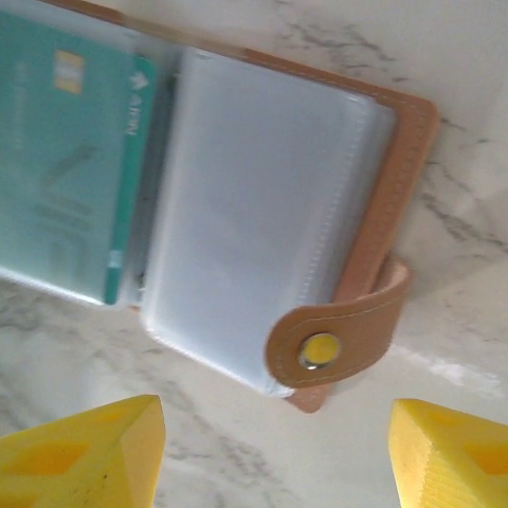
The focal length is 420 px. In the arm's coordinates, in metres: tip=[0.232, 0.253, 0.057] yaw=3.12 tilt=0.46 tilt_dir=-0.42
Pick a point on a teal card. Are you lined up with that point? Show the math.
Teal card: at (52, 148)
Spot straight below the gripper: (291, 398)
Gap right in the image ≈ -0.090 m
Gap up in the image ≈ 0.059 m
Image right, in the arm's axes = (cos(yaw), sin(yaw)) = (cos(3.12), sin(3.12)) = (-1.000, 0.022)
Image up, in the arm's axes = (-sin(yaw), cos(yaw)) = (-0.022, -1.000)
Move = gap right · image right + gap up · image up = -0.090 · (-1.000, 0.022) + 0.059 · (-0.022, -1.000) = (0.089, -0.061) m
Goal = tip + move = (0.232, 0.253) + (0.089, -0.061) = (0.321, 0.192) m
Distance to move = √(0.089² + (-0.061)²) = 0.108 m
Lined up (within 0.02 m)? 0.108 ≥ 0.02, so no
